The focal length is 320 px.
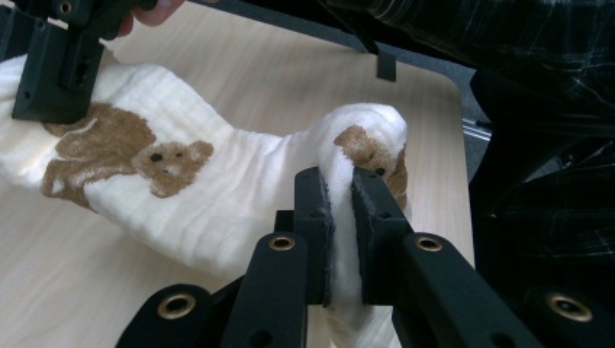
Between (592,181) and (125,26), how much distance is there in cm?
39.6

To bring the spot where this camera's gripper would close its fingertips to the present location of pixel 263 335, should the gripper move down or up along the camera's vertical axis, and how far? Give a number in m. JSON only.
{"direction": "down", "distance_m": 0.018}

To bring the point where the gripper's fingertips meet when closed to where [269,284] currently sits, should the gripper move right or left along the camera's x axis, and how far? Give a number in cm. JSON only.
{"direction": "left", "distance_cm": 1.7}

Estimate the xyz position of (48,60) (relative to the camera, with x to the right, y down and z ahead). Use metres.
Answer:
(-0.092, -0.040, 0.111)

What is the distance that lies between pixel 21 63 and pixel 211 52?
7.95 inches

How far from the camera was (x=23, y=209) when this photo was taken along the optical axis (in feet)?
0.65

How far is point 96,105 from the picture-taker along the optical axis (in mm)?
132

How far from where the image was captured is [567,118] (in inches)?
12.85

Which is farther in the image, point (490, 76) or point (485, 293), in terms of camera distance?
point (490, 76)

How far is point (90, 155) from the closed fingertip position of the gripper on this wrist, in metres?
0.09

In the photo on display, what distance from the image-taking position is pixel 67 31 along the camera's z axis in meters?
0.12

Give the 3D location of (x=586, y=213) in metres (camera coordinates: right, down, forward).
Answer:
(0.262, 0.037, 0.294)

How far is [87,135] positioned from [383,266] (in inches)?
4.70

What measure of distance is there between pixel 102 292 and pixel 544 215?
38.7 centimetres

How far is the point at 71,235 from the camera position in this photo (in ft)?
0.64

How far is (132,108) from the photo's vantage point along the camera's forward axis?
13.3 centimetres

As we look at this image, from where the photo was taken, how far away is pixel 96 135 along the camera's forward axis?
4.85 inches

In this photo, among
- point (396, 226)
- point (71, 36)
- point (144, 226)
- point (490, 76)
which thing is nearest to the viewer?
point (396, 226)

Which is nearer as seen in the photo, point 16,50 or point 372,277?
point 372,277

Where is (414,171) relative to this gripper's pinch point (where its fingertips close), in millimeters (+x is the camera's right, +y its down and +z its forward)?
(81, -10, 154)

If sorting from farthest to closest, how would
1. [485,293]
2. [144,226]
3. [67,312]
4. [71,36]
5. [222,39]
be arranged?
[222,39] → [67,312] → [71,36] → [144,226] → [485,293]

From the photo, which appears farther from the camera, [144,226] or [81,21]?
[81,21]

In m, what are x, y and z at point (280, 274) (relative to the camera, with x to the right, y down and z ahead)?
(-0.005, 0.019, 0.061)

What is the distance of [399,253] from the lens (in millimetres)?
73

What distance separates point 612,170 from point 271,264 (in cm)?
37.3

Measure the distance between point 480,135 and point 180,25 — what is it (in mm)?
1235

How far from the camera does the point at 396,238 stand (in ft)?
0.26
